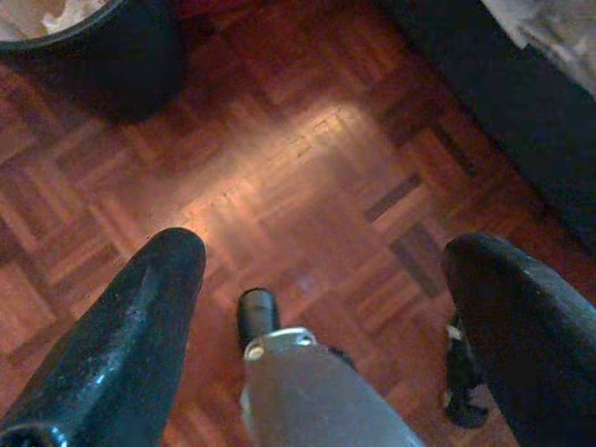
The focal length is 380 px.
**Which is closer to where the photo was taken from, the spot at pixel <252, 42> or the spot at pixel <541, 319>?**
The spot at pixel <541, 319>

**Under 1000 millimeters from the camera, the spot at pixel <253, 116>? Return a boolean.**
True

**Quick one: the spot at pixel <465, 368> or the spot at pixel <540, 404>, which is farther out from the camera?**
The spot at pixel <465, 368>

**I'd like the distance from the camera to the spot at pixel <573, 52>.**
Around 435 millimeters

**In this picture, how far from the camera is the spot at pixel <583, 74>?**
Around 439 millimeters

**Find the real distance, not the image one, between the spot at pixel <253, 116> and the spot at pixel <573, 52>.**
Around 460 millimeters

